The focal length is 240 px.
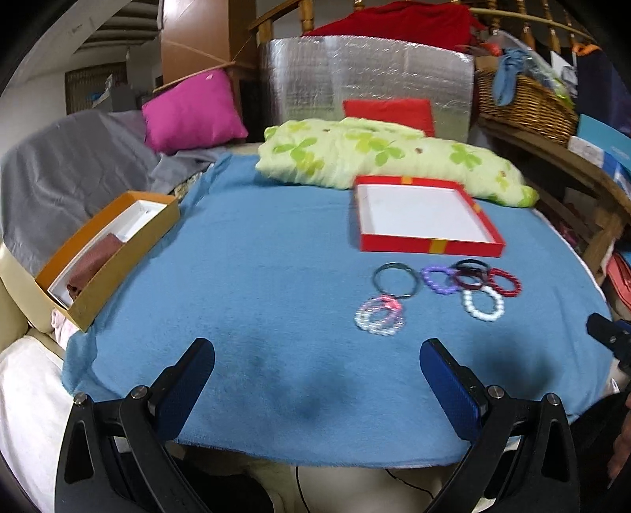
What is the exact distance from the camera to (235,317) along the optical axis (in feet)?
0.953

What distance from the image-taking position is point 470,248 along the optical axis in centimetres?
33.8

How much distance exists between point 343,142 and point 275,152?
172 mm

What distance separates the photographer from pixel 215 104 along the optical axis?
68.0cm

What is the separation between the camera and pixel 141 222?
1.550 feet

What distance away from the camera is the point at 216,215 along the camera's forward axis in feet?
1.645

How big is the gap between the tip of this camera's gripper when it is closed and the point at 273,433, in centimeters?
14.3

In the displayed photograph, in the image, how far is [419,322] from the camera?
26.4cm

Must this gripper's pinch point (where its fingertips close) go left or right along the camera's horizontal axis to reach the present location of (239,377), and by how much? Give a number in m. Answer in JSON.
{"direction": "left", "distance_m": 0.082}

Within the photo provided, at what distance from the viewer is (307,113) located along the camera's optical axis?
3.290ft

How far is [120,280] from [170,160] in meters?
0.463

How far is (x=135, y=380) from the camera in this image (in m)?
0.221

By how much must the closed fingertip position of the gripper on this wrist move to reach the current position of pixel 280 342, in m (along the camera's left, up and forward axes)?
(0.039, -0.046, 0.132)

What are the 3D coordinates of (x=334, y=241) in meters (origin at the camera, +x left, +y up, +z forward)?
(-0.032, 0.048, 0.395)

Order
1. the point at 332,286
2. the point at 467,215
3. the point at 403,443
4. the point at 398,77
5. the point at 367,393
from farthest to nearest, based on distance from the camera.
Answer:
1. the point at 398,77
2. the point at 467,215
3. the point at 332,286
4. the point at 367,393
5. the point at 403,443

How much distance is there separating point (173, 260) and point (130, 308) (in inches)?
4.76

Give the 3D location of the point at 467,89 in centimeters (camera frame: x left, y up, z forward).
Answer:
(-70.9, 84.7, 71.8)

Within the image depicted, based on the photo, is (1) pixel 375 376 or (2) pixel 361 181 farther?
(2) pixel 361 181

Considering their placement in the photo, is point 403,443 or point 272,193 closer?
point 403,443

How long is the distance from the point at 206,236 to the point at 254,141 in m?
0.829

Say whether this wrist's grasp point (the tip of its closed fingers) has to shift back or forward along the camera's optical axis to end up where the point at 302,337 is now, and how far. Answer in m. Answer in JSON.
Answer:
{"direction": "forward", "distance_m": 0.135}

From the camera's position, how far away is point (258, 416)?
0.674 ft

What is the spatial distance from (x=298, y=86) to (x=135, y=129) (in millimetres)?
754

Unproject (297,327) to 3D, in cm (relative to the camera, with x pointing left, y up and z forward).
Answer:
(2.1, -6.5, 27.5)

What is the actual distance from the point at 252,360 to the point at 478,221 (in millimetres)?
487

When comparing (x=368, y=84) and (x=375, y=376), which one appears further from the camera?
(x=368, y=84)

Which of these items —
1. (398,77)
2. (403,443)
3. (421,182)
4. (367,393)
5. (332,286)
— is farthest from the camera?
(398,77)
